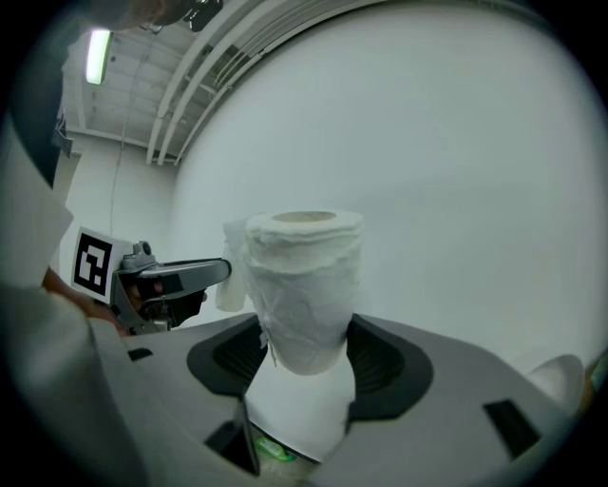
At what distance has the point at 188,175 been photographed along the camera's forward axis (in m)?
1.104

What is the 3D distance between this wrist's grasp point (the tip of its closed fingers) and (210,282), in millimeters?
125

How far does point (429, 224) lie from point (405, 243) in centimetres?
6.1

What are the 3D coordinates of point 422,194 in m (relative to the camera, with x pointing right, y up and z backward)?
(0.226, 0.096, -0.230)

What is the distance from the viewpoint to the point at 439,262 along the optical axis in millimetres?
211

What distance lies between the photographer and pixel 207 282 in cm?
15.3

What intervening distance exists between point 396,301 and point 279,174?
1.505 ft

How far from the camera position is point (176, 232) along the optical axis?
1213 mm

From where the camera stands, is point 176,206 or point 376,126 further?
point 176,206

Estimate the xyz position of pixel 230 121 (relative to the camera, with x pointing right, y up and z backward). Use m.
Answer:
(-0.506, 0.800, -0.703)

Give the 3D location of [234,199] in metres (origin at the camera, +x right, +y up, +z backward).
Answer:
(-0.310, 0.187, -0.553)

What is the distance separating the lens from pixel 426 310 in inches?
8.49

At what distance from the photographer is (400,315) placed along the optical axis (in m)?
0.241

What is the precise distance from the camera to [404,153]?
24.6 cm

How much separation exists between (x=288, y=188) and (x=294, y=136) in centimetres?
18.8

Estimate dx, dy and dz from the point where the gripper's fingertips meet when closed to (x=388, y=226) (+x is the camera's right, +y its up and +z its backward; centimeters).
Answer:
(16.8, 8.6, -15.8)

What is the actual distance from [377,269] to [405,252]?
64mm

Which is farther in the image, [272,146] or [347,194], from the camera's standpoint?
[272,146]

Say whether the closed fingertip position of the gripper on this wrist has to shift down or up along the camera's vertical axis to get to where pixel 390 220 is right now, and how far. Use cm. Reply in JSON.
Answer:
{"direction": "up", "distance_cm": 10.0}

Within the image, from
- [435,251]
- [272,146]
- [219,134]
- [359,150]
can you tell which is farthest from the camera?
[219,134]

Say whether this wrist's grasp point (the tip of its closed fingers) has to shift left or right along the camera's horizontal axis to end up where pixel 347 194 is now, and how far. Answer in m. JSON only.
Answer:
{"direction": "right", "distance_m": 0.097}

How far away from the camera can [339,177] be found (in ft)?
1.049

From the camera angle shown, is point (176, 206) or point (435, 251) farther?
point (176, 206)

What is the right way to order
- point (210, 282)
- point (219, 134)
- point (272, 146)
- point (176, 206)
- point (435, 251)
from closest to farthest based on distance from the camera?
1. point (210, 282)
2. point (435, 251)
3. point (272, 146)
4. point (219, 134)
5. point (176, 206)

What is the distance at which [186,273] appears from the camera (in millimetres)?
133

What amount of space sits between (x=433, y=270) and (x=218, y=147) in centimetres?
115.5

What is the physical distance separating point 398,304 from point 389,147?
13.25 inches
